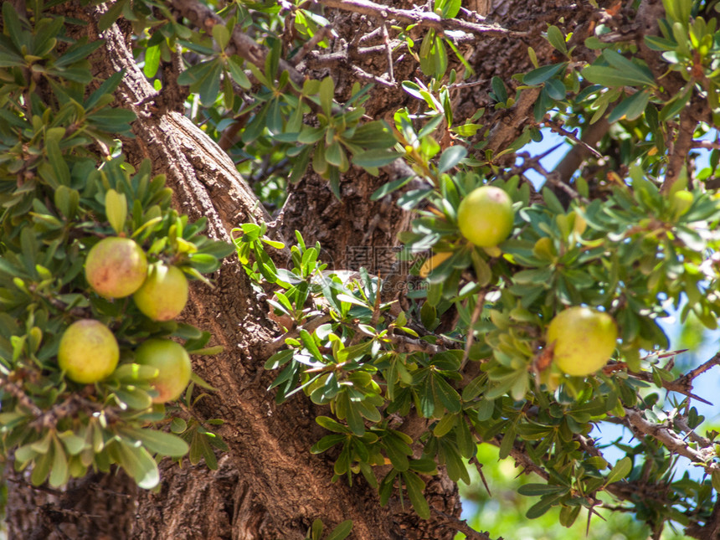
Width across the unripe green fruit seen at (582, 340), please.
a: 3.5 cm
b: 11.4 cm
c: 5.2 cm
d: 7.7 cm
a
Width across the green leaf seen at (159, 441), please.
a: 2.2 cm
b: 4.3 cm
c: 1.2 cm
c
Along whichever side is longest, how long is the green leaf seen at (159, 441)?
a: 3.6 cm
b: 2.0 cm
a
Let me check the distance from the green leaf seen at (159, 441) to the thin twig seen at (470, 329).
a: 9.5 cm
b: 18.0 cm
b
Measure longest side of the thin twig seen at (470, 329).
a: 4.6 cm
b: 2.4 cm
a
